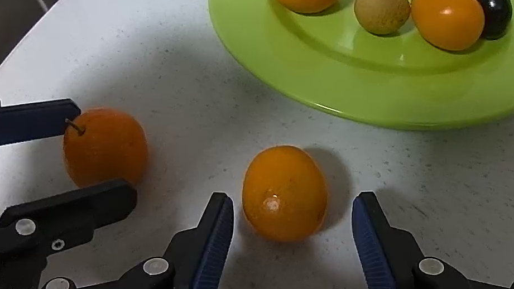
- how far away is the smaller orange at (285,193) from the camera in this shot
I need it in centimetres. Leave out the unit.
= 11.0
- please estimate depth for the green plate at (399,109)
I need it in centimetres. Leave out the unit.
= 13.4
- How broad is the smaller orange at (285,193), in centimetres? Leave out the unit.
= 3.0
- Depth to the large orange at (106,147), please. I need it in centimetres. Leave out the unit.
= 12.3
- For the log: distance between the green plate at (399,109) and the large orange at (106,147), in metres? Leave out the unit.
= 0.119
